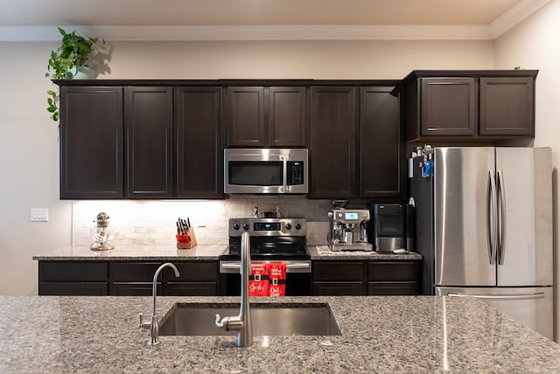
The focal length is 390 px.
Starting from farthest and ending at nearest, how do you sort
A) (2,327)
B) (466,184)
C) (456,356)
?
(466,184) > (2,327) > (456,356)

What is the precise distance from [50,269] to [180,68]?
217 centimetres

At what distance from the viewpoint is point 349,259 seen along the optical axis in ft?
10.4

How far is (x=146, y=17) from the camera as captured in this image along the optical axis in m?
3.53

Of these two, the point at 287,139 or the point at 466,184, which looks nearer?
the point at 466,184

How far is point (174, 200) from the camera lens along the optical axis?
3.70 metres

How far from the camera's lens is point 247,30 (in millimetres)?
3771

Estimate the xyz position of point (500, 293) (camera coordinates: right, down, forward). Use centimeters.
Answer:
(165, 79, 288)

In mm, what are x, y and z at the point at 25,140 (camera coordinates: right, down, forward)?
(-2486, -458, 3768)

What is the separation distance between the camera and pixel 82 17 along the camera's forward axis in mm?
3553

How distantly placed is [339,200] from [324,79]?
114 cm

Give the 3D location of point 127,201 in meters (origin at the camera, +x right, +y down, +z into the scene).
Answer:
(-1.50, 0.14, 3.78)

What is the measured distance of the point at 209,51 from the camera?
12.6ft

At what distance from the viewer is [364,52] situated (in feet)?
12.6

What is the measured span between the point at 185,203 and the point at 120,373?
279 cm

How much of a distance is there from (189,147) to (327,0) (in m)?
1.73

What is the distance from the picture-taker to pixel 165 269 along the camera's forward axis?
3133 mm

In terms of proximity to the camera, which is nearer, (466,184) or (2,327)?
(2,327)

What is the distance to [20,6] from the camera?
3318 mm

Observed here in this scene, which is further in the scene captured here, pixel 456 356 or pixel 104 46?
pixel 104 46

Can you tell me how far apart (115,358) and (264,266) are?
1.92 m

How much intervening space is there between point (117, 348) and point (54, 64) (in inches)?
130

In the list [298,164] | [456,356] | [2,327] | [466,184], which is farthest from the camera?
[298,164]
